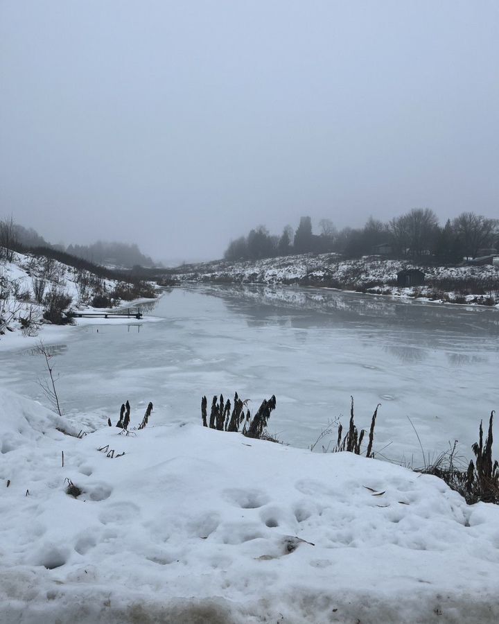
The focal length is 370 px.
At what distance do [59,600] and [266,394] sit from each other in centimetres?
503

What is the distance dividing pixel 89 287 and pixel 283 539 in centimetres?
2625

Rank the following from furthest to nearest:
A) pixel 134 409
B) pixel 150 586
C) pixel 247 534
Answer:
1. pixel 134 409
2. pixel 247 534
3. pixel 150 586

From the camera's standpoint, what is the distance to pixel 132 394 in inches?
250

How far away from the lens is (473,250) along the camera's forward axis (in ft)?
183

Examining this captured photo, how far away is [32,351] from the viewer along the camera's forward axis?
9719 mm

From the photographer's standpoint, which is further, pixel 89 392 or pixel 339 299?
pixel 339 299

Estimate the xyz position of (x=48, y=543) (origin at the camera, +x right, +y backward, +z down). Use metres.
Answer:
(-1.12, -2.07, 1.29)

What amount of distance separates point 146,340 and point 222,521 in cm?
963

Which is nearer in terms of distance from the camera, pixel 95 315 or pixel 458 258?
pixel 95 315

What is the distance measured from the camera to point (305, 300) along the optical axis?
97.9 ft

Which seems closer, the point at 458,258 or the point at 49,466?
the point at 49,466

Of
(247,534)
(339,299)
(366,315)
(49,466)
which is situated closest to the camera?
(247,534)

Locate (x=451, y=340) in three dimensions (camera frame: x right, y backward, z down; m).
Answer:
(6.76, -12.45, 0.96)

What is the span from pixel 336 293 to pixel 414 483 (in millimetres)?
37867

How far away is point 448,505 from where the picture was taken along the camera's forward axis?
279 centimetres

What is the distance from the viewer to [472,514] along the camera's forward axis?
269 cm

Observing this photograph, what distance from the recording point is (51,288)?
1970cm

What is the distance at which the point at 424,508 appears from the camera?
2682 mm

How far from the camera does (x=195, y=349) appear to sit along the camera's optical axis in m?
10.2

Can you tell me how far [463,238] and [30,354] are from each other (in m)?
61.0

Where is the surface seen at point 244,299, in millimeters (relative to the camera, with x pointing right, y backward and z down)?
(-428, -30609, -998)

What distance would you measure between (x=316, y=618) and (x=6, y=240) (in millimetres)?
27616
